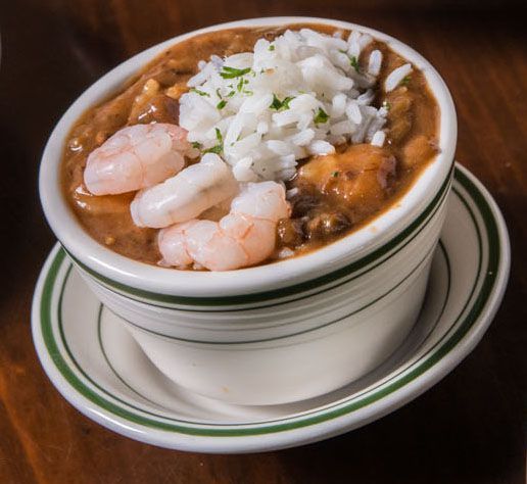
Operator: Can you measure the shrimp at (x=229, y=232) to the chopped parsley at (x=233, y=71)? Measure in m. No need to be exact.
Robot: Around 0.06 m.
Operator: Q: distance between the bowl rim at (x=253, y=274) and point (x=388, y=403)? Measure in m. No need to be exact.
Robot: Around 0.05 m.
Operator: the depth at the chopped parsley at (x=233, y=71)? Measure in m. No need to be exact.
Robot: Around 0.35 m.
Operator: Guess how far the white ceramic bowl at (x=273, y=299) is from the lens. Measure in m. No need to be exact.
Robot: Around 0.31 m.
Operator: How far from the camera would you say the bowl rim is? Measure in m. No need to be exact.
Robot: Around 0.31 m.
